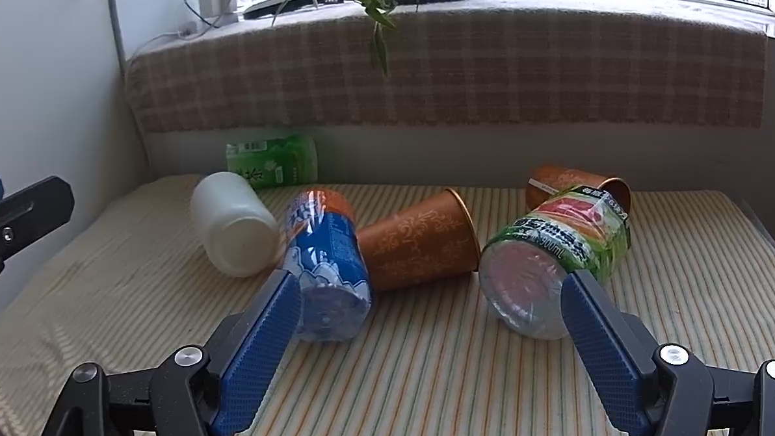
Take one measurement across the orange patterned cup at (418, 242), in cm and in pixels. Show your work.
Physical size ≈ 5.8 cm
Endpoints: (408, 207), (429, 281)
Size in pixels = sqrt((429 - 408)^2 + (281 - 207)^2) = 77 px
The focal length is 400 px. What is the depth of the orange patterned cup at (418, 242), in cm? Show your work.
Depth = focal length * physical size / size in pixels = 400 * 5.8 / 77 = 30.1 cm
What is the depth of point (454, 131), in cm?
47.0
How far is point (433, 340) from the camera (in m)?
0.26
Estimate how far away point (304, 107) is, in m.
0.48
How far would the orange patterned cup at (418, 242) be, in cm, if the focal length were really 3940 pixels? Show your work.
Depth = focal length * physical size / size in pixels = 3940 * 5.8 / 77 = 296.8 cm
